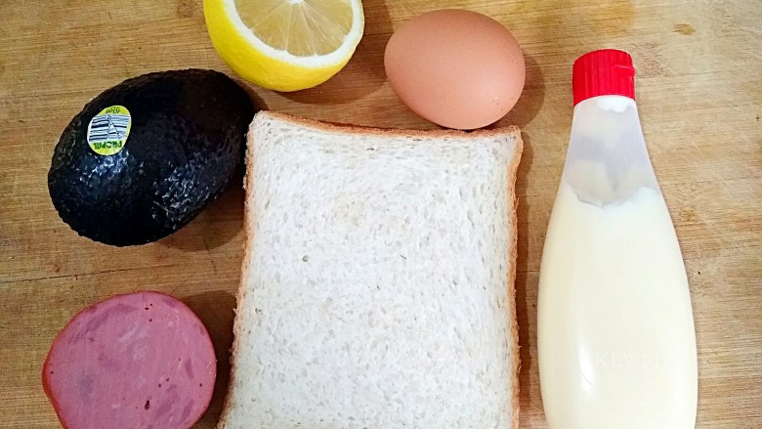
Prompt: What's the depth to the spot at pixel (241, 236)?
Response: 45.0 centimetres.

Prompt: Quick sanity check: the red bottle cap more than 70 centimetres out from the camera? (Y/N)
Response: N.

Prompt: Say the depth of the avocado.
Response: 40.5 centimetres.

